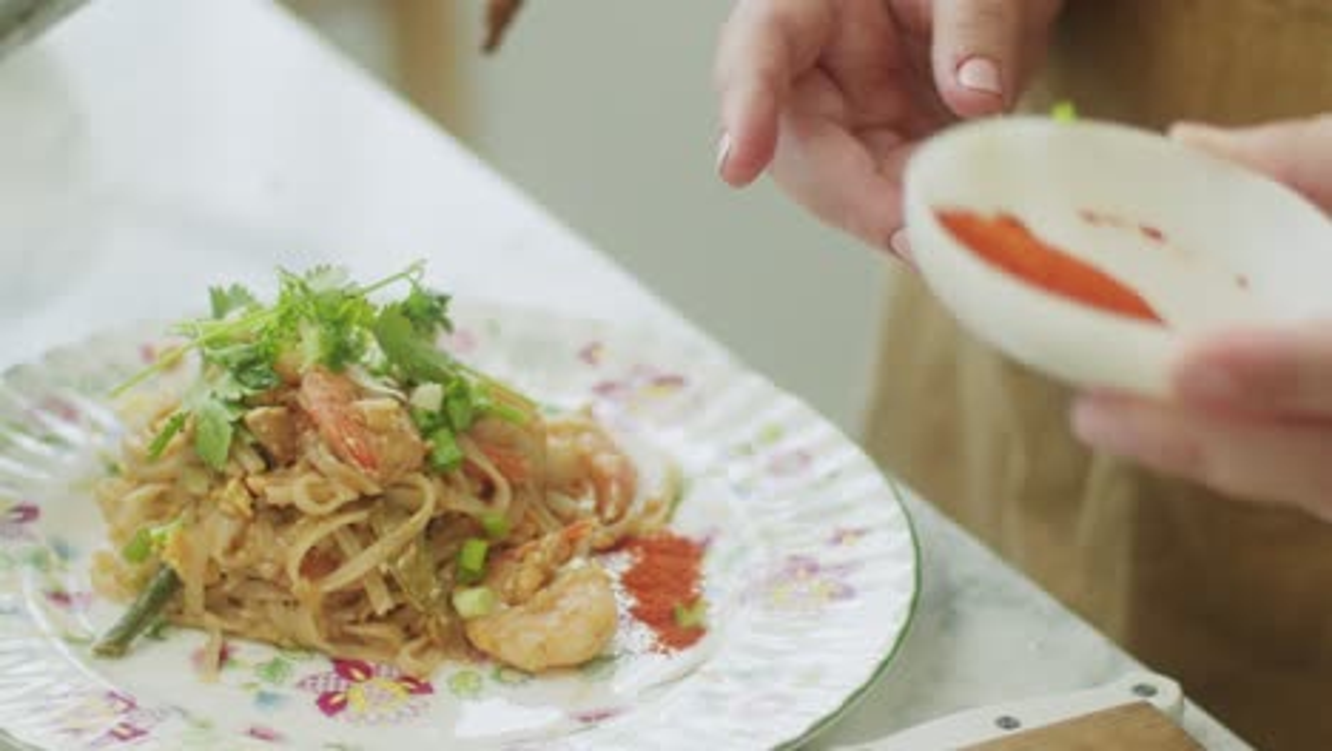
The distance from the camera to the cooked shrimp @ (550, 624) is 91.6 centimeters.
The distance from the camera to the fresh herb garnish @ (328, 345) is 95.3 centimeters.
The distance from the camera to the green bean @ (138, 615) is 92.3 centimeters.
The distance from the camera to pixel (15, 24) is 104.2 centimeters.
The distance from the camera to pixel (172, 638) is 92.6 centimeters.
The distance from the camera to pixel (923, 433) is 127.3 centimeters.
